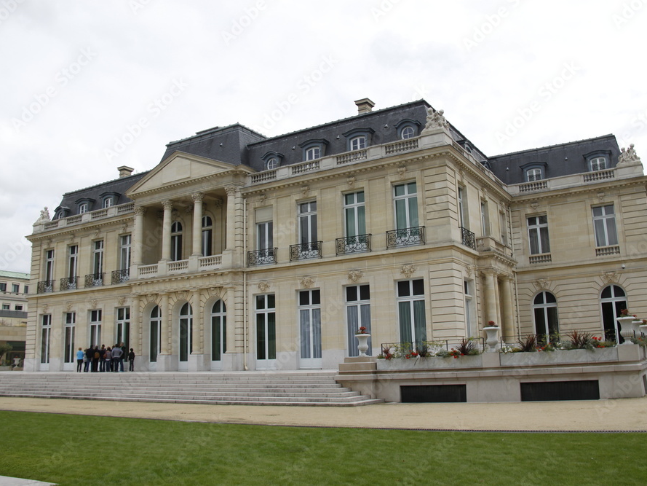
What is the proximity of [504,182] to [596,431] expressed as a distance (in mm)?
24799

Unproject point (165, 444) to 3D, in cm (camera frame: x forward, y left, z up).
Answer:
(1069, 275, -350)

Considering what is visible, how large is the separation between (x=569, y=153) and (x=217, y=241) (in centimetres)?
1917

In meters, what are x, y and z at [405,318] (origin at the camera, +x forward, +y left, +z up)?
(24.73, -3.34, -3.08)

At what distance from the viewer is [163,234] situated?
102 ft

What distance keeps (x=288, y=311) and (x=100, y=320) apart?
556 inches

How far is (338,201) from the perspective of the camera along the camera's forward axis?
26.9 meters

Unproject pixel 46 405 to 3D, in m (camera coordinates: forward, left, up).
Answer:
(19.93, 8.93, -5.24)

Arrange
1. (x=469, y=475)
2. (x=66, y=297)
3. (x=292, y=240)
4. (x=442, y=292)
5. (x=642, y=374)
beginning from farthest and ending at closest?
(x=66, y=297), (x=292, y=240), (x=442, y=292), (x=642, y=374), (x=469, y=475)

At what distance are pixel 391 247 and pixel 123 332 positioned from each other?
17.3m

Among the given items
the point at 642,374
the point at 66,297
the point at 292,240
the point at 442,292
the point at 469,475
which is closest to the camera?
the point at 469,475

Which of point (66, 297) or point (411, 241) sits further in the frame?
point (66, 297)

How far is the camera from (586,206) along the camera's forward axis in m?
30.3

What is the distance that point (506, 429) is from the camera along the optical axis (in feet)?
36.3

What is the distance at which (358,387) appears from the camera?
62.4 ft

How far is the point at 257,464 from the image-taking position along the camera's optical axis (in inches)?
344

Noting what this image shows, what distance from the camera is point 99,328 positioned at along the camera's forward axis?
35.7 meters

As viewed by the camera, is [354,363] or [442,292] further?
[442,292]

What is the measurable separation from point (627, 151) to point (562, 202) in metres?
3.84

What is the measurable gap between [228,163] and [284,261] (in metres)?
5.73

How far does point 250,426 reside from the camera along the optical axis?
12.8 m

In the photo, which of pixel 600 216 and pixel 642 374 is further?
pixel 600 216

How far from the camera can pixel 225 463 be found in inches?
348
